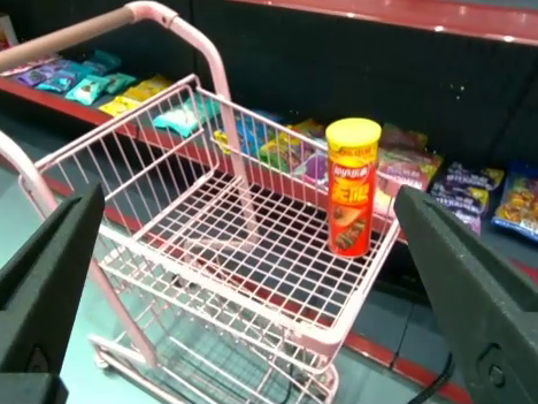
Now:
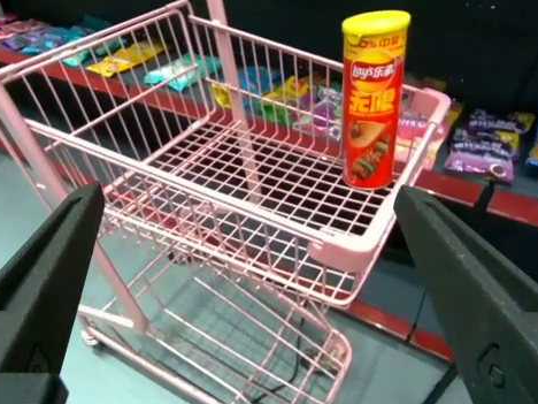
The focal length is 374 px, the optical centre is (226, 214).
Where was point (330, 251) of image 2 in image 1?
[306, 341]
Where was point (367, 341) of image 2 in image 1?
[355, 367]
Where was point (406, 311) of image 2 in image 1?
[390, 340]
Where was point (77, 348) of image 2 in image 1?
[88, 368]
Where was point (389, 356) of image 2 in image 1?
[374, 380]
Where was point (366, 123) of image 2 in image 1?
[345, 209]
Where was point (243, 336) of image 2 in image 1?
[240, 359]
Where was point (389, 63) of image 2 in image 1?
[363, 167]
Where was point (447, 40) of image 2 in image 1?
[428, 101]
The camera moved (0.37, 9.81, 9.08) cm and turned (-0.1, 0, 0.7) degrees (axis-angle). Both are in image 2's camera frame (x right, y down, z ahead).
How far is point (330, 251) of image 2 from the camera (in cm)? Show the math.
Match in image 1: (306, 341)
Lens distortion: small
Corrected for the turn = (306, 341) rotated by (0.1, 0, -0.7) degrees = (307, 339)
Disparity in y = 339 - 251 = 88 px
Pixels from centre = 339 - 214 = 125 px
Depth = (focal length × move down - pixels from centre × move ahead) / disparity = (374 × 9.81 - 125 × 9.08) / 88 = (3668.94 - 1135) / 88 = 2533.94 / 88 = 28.8 cm
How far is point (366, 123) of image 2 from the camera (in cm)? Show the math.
Match in image 1: (345, 209)
Lens distortion: small
Corrected for the turn = (345, 209) rotated by (0.1, 0, -0.7) degrees = (345, 207)
Disparity in y = 207 - 123 = 84 px
Pixels from centre = 207 - 214 = -7 px
Depth = (focal length × move down - pixels from centre × move ahead) / disparity = (374 × 9.81 - (-7) × 9.08) / 84 = (3668.94 - (-63.56)) / 84 = 3732.5 / 84 = 44.4 cm
